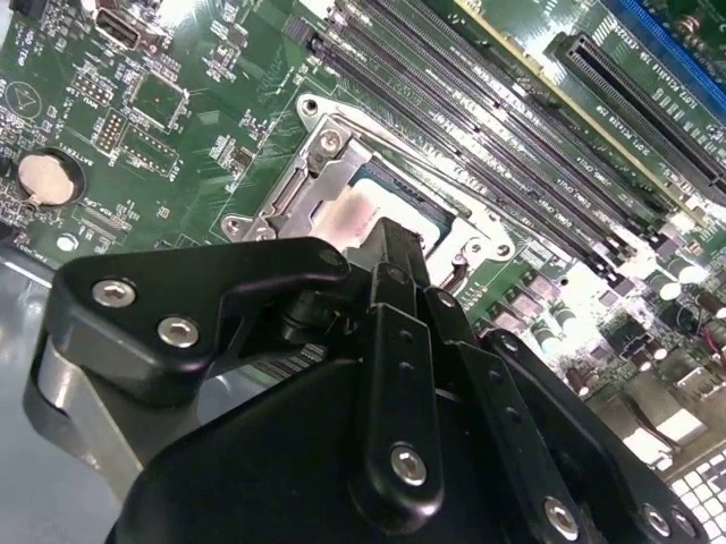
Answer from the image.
### At what distance from the camera does the cpu at x=360, y=206 appear? (Unit: mm) Digits only.
170

### Checking: how far is pixel x=75, y=213 from my camera right now? (Unit: mm) Digits only.
180

### Would you say pixel x=626, y=408 or pixel x=332, y=220 is farther from the camera?
pixel x=626, y=408

### Estimate the true distance between the cpu at x=360, y=206 and pixel x=626, y=408. (Unit: mm) Digits only.
153

